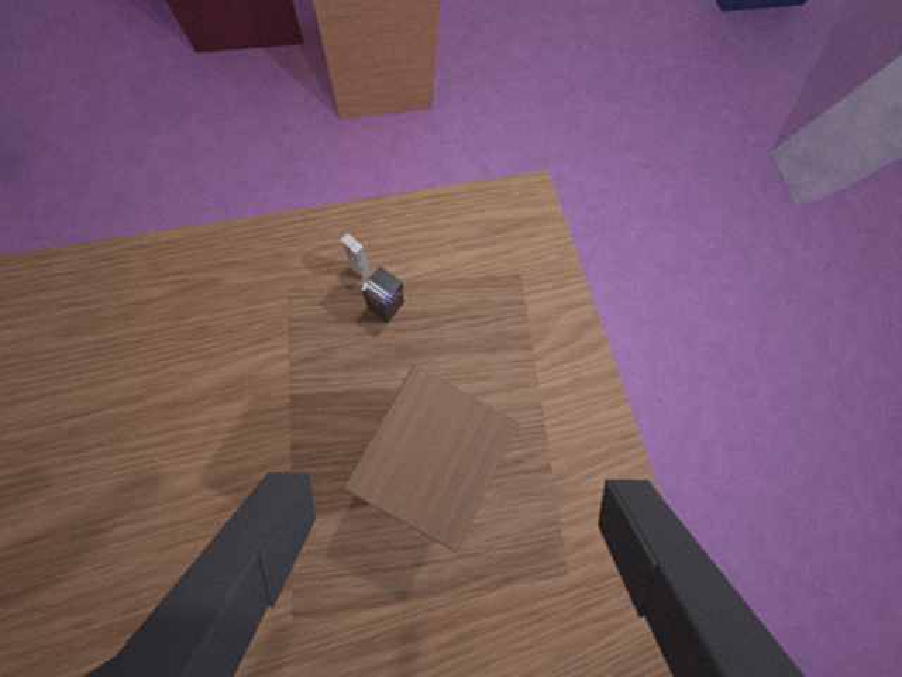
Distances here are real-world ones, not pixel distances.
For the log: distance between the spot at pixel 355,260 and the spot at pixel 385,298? 0.057 metres
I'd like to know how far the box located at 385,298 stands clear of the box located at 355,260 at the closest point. 0.024 metres
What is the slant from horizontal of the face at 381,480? 0°
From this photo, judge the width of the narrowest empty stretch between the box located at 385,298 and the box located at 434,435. 0.075 metres
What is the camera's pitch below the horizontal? 76°
